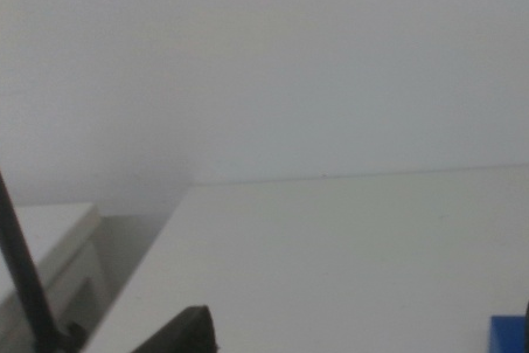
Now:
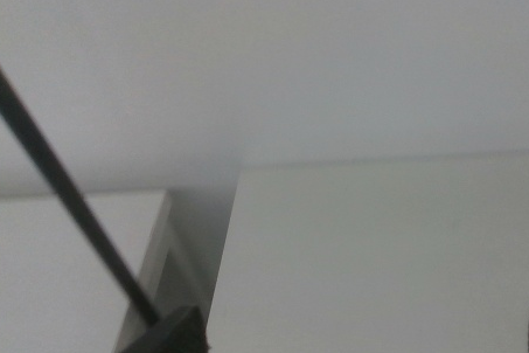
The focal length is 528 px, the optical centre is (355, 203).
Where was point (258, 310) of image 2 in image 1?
[173, 296]
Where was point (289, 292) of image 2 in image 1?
[217, 280]
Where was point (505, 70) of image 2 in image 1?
[474, 57]
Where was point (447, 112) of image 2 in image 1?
[416, 110]
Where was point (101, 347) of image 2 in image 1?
out of view
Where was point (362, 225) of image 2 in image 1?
[318, 223]
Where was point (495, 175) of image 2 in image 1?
[473, 184]
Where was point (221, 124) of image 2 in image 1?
[165, 122]
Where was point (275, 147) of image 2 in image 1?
[224, 156]
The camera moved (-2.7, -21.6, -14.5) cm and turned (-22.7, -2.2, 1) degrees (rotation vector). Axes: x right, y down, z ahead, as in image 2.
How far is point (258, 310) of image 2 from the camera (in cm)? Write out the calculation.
In image 1: (173, 296)
Lens distortion: small
Corrected for the turn = (173, 296) rotated by (22.7, 2.2, -1) degrees = (194, 87)
Disparity in y = 87 − 310 = -223 px
Pixels from centre = 87 − 203 = -116 px
Depth = (focal length × move down − pixels from centre × move ahead) / disparity = (528 × (-21.6) − (-116) × (-14.5)) / (-223) = (-11404.8 − 1682) / (-223) = -13086.8 / (-223) = 58.7 cm
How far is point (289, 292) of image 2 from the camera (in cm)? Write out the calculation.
In image 1: (217, 280)
Lens distortion: small
Corrected for the turn = (217, 280) rotated by (22.7, 2.2, -1) degrees = (236, 70)
Disparity in y = 70 − 292 = -222 px
Pixels from centre = 70 − 203 = -133 px
Depth = (focal length × move down − pixels from centre × move ahead) / disparity = (528 × (-21.6) − (-133) × (-14.5)) / (-222) = (-11404.8 − 1928.5) / (-222) = -13333.3 / (-222) = 60.1 cm
